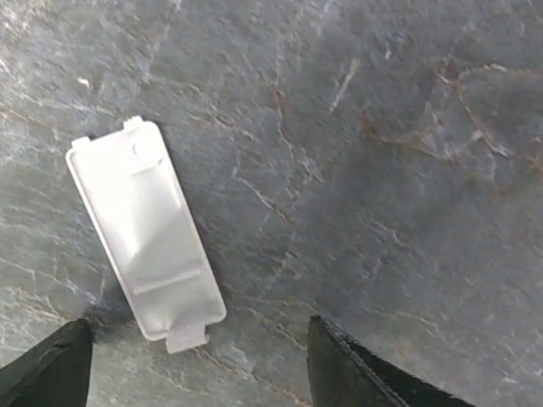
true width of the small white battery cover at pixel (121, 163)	0.024 m.
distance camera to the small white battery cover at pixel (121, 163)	0.137 m.
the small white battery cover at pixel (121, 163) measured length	0.061 m.
